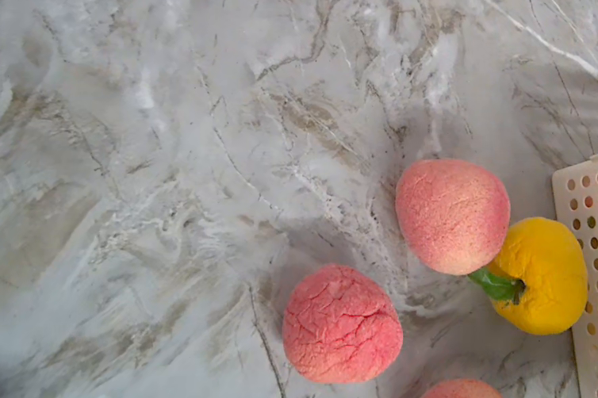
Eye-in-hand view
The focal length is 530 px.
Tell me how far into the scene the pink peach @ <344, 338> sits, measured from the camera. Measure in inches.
10.8 in
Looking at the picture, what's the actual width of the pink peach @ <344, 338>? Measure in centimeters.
5.9 cm
